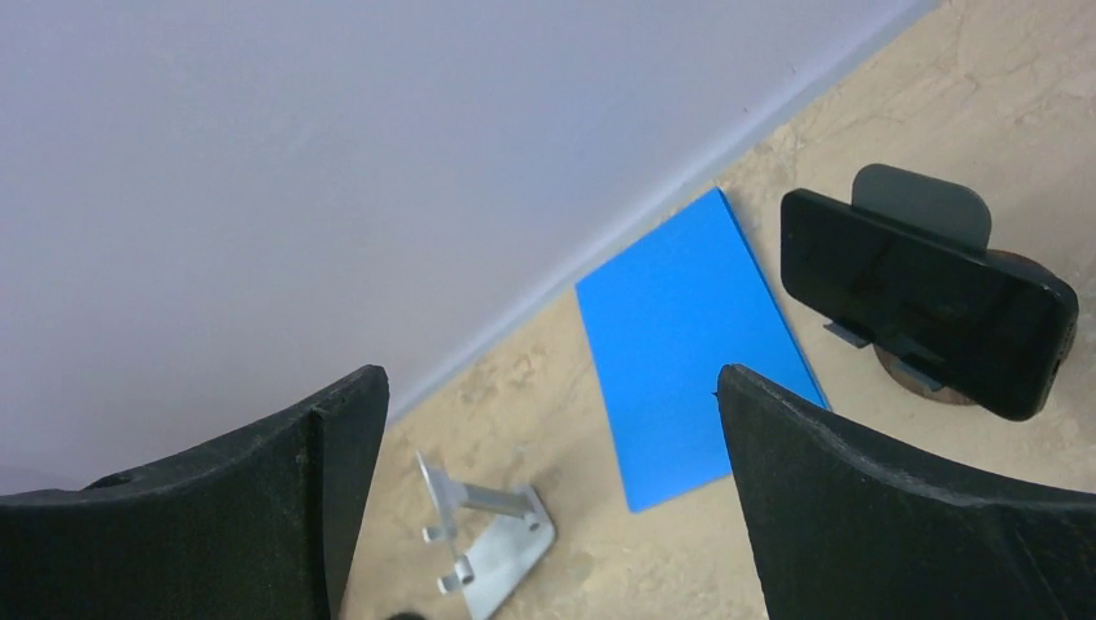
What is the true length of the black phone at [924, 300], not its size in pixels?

At its longest, the black phone at [924, 300] measures roughly 14.4 cm.

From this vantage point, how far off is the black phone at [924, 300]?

The z-distance from the camera to the black phone at [924, 300] is 25.0 cm.

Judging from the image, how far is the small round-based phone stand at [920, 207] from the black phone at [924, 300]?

The straight-line distance between the small round-based phone stand at [920, 207] and the black phone at [924, 300] is 4.2 cm.

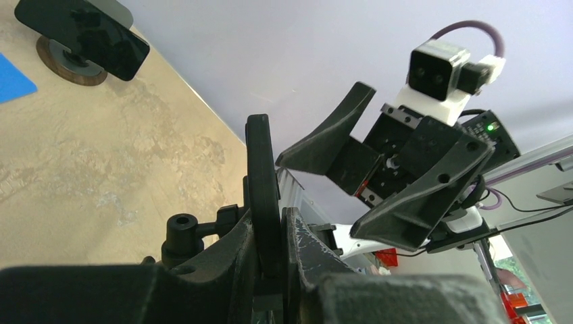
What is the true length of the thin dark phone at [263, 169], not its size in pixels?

At its longest, the thin dark phone at [263, 169] measures roughly 8.3 cm.

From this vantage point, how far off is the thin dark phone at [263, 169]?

The z-distance from the camera to the thin dark phone at [263, 169] is 12.9 cm.

